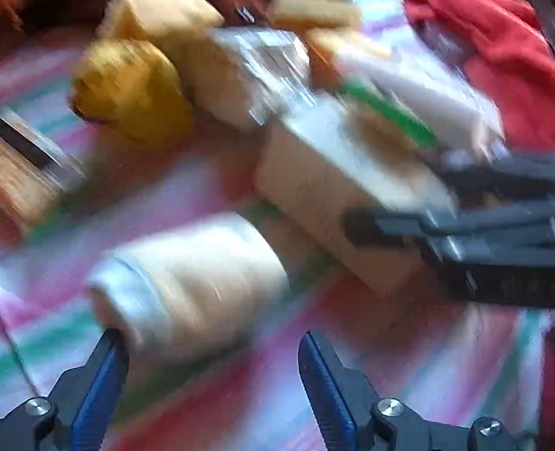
* **distance camera to the striped cloth near [221, 447]:** 13.4 centimetres
